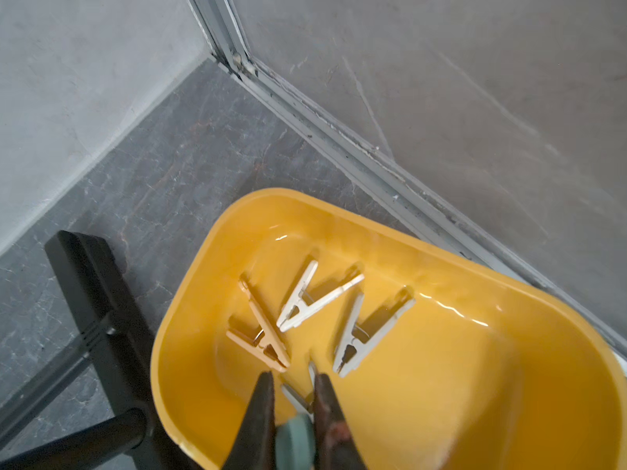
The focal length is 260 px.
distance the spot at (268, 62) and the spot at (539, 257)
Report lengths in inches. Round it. 13 inches
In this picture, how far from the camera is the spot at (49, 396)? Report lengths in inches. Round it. 9 inches
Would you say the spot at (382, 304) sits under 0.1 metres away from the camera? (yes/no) no
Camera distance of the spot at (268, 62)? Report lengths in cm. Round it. 32 centimetres
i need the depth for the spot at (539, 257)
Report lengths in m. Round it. 0.23 metres
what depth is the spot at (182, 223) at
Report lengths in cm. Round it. 27 centimetres
